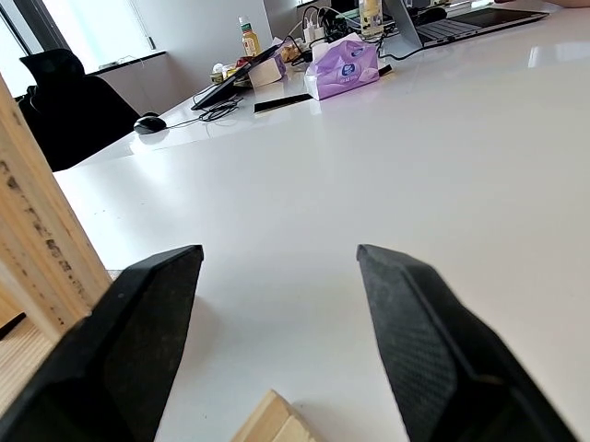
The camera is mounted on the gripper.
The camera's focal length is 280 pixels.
i need the depth for point (x=91, y=296)
No need to be exact.
=> 6 inches
What distance is point (x=560, y=300) from the camera at? No need to be exact.
=> 5 inches
Determine the distance from point (x=560, y=300) to point (x=543, y=343). No need to be exact.
=> 1 inch
Depth estimate for point (x=222, y=128), please. No need to be exact.
=> 23 inches
